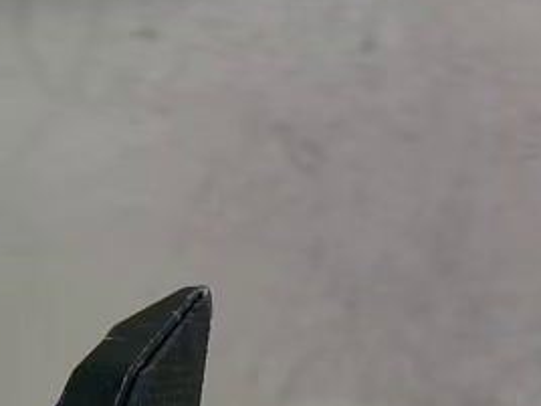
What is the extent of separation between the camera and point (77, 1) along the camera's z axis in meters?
0.28

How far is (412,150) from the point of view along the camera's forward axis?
21.8 centimetres

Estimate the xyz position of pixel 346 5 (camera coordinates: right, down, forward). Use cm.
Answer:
(2.5, -6.5, 26.1)

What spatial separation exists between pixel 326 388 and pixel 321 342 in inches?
0.46

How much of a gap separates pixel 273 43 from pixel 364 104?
41mm

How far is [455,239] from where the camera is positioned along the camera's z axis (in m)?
0.20

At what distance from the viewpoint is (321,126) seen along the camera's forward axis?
229mm

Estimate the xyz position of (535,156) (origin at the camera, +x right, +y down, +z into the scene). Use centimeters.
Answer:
(7.1, -1.2, 20.9)

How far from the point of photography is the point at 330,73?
0.796 ft

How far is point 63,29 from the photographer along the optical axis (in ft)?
0.89

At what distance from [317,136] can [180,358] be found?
0.14 metres

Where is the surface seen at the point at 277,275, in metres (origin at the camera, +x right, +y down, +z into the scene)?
(0.002, 0.018, 0.199)

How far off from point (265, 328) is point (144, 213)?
50 millimetres

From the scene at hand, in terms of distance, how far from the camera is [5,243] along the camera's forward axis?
0.723 ft

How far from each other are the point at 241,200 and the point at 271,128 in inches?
1.07

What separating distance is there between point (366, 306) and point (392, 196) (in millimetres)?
34

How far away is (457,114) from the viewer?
0.22m

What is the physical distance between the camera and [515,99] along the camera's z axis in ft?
0.73
